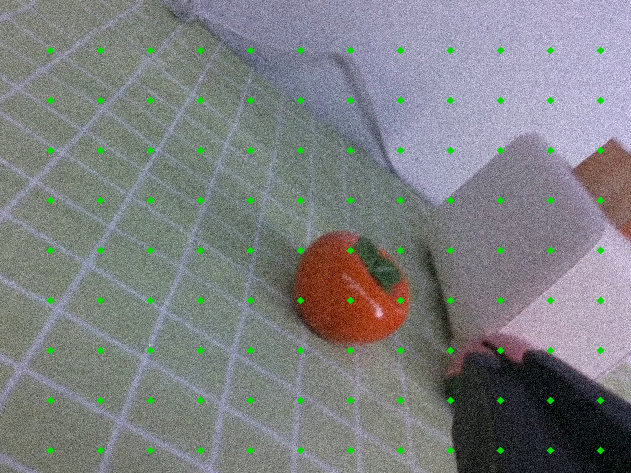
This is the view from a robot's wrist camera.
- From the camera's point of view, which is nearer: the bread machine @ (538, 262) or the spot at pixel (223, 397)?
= spot at pixel (223, 397)
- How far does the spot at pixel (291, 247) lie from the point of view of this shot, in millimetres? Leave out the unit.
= 449
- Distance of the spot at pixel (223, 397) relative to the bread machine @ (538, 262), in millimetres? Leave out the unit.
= 299
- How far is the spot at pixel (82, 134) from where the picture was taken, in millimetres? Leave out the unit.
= 375
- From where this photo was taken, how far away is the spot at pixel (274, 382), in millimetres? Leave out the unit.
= 325
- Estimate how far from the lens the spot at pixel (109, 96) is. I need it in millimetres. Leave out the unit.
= 432
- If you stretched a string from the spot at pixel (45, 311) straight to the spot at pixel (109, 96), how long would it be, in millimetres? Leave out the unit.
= 227
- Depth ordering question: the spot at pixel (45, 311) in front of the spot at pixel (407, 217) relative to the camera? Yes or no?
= Yes.
